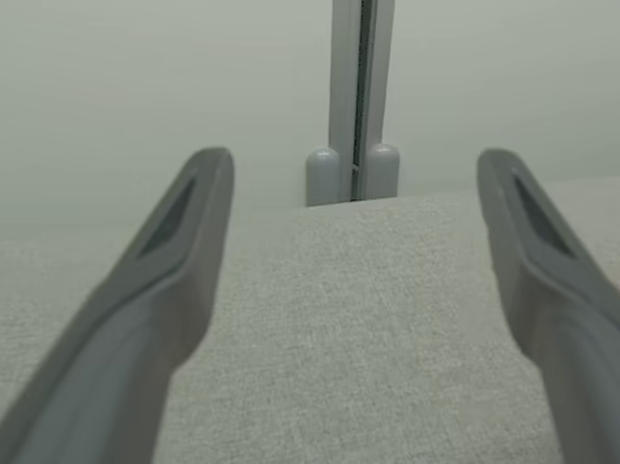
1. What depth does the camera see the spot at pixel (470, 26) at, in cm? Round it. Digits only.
67
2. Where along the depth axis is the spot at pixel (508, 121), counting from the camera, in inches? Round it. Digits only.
29
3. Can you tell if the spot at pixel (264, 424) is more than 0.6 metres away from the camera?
Nope
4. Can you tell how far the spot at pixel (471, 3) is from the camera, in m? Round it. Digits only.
0.65
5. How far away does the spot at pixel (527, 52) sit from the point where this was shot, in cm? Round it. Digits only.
69
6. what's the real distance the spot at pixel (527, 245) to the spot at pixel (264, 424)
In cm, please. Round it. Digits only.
23
